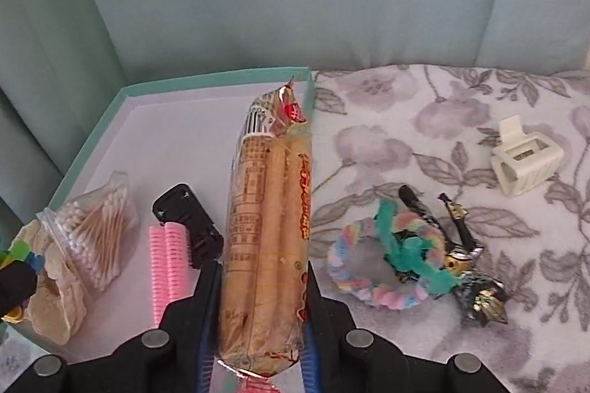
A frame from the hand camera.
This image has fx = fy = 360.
Query: Someone says the ridged pink plastic comb is farther from the camera than the snack packet @ (266,227). Are they right?
Result: Yes.
Query: Suppose the frame gets spun around a half turn. Would the snack packet @ (266,227) then be to the right or left of the ridged pink plastic comb?
Result: Left.
Query: In image coordinates where x increases rightward, what sign, negative or positive, does the horizontal displacement from the ridged pink plastic comb to the snack packet @ (266,227) have?
Result: Positive.
Query: Would the snack packet @ (266,227) need a longer hook than the ridged pink plastic comb to pull it in to the camera?
Result: No.
